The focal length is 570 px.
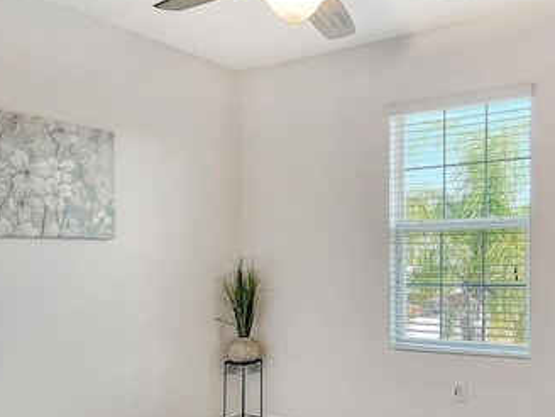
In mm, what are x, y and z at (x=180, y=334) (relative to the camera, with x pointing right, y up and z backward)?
(-591, -798, -3662)

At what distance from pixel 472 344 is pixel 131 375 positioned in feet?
6.45

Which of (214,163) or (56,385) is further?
(214,163)

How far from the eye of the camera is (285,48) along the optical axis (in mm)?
3717

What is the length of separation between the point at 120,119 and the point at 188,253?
88 cm

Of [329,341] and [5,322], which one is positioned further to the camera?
[329,341]

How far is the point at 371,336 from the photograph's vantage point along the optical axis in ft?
11.1

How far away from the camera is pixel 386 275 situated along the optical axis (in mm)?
3361

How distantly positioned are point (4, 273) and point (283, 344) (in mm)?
1660

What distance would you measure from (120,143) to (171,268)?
30.9 inches

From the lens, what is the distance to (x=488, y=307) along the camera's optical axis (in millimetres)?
2976

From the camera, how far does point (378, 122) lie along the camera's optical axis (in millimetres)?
3471

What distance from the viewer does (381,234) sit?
3.40m

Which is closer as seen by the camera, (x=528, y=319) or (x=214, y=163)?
(x=528, y=319)

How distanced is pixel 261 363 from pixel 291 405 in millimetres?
349

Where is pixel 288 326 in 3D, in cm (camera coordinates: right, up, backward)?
(8, -78, -376)

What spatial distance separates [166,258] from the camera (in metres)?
3.63

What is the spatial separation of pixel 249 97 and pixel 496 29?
176 centimetres

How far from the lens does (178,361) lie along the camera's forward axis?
143 inches

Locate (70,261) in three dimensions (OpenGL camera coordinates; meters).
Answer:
(-1.05, -0.29, -3.18)

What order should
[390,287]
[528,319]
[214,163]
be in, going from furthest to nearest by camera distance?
1. [214,163]
2. [390,287]
3. [528,319]

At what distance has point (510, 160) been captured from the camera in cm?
295

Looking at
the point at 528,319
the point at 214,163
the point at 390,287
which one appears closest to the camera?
the point at 528,319
